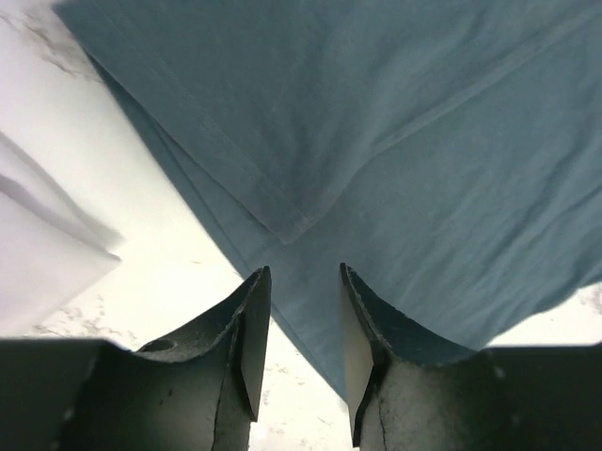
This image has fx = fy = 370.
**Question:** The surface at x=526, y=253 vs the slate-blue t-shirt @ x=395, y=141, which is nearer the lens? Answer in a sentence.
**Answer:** For the surface at x=526, y=253 versus the slate-blue t-shirt @ x=395, y=141, closer to the camera is the slate-blue t-shirt @ x=395, y=141.

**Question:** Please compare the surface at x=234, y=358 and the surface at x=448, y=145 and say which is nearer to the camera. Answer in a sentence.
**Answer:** In this photo, of the surface at x=234, y=358 and the surface at x=448, y=145, the one closer to the camera is the surface at x=234, y=358.

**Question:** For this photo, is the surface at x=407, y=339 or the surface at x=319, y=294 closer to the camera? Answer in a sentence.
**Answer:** Comparing how far the surface at x=407, y=339 and the surface at x=319, y=294 are from the camera, the nearer is the surface at x=407, y=339.

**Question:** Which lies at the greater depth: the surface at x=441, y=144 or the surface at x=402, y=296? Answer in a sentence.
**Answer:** Between the surface at x=441, y=144 and the surface at x=402, y=296, the more distant from the lens is the surface at x=402, y=296.

